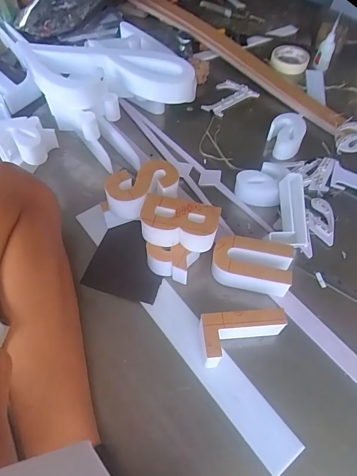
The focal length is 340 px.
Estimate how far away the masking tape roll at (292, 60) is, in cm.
84.3
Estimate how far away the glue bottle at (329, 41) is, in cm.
81.0
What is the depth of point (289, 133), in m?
0.647
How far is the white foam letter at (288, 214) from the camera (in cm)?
52.8
